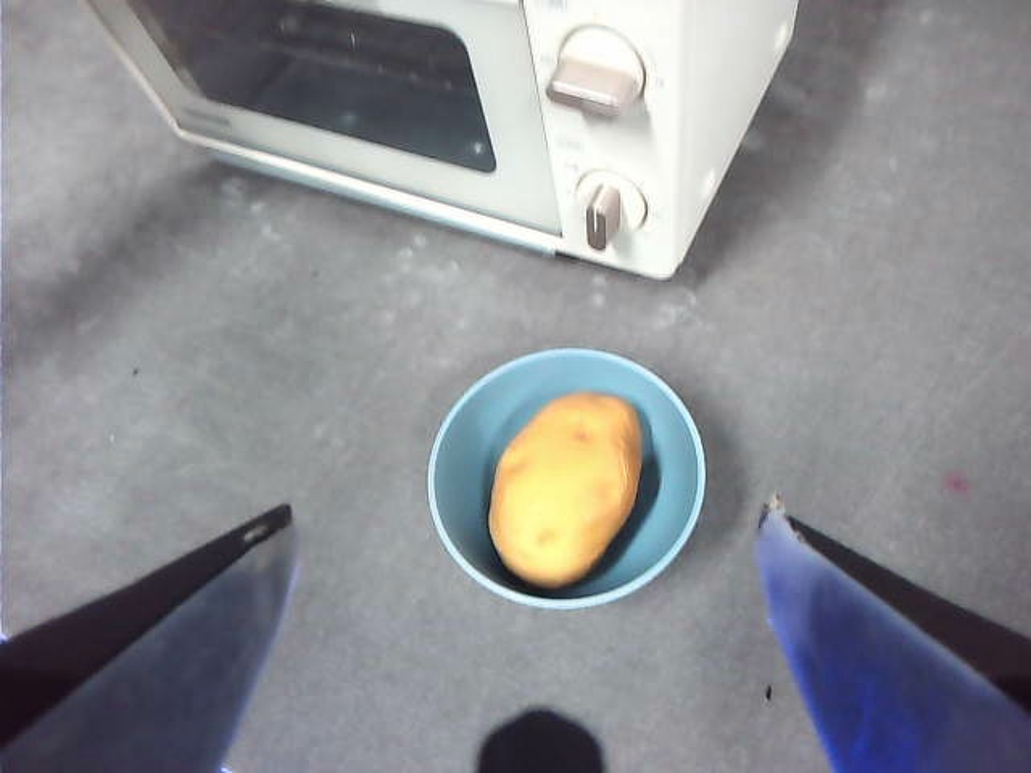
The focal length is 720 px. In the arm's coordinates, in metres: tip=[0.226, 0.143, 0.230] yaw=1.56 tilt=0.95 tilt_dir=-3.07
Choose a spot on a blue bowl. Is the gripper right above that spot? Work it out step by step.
Blue bowl: at (459, 485)
Where the gripper would land: (578, 717)
Offset right in the image ≈ -0.051 m
Offset up in the image ≈ 0.093 m
Image right, in the arm's axes = (cos(yaw), sin(yaw)) = (cos(1.56), sin(1.56)) = (0.011, 1.000)
Image up, in the arm's axes = (-sin(yaw), cos(yaw)) = (-1.000, 0.011)
Move = offset right · image right + offset up · image up = -0.051 · (0.011, 1.000) + 0.093 · (-1.000, 0.011) = (-0.094, -0.050) m
Target = tip + move = (0.226, 0.143) + (-0.094, -0.050) = (0.132, 0.093) m
Length of the move = √((-0.094)² + (-0.050)²) = 0.106 m
Lined up (within 0.02 m)? 0.106 ≥ 0.02, so no
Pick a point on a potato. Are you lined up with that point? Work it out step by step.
Potato: at (564, 488)
Where the gripper would land: (578, 717)
Offset right in the image ≈ -0.001 m
Offset up in the image ≈ 0.080 m
Image right, in the arm's axes = (cos(yaw), sin(yaw)) = (cos(1.56), sin(1.56)) = (0.011, 1.000)
Image up, in the arm's axes = (-sin(yaw), cos(yaw)) = (-1.000, 0.011)
Move = offset right · image right + offset up · image up = -0.001 · (0.011, 1.000) + 0.080 · (-1.000, 0.011) = (-0.080, 0.000) m
Target = tip + move = (0.226, 0.143) + (-0.080, 0.000) = (0.146, 0.143) m
Length of the move = √((-0.080)² + 0.000²) = 0.080 m
Lined up (within 0.02 m)? 0.080 ≥ 0.02, so no
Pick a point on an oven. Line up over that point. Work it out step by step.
Oven: at (693, 97)
Where the gripper would land: (578, 717)
Offset right in the image ≈ 0.060 m
Offset up in the image ≈ 0.211 m
Image right, in the arm's axes = (cos(yaw), sin(yaw)) = (cos(1.56), sin(1.56)) = (0.011, 1.000)
Image up, in the arm's axes = (-sin(yaw), cos(yaw)) = (-1.000, 0.011)
Move = offset right · image right + offset up · image up = 0.060 · (0.011, 1.000) + 0.211 · (-1.000, 0.011) = (-0.210, 0.062) m
Target = tip + move = (0.226, 0.143) + (-0.210, 0.062) = (0.016, 0.205) m
Length of the move = √((-0.210)² + 0.062²) = 0.219 m
Lined up before the move (within 0.02 m)? 0.219 ≥ 0.02, so no
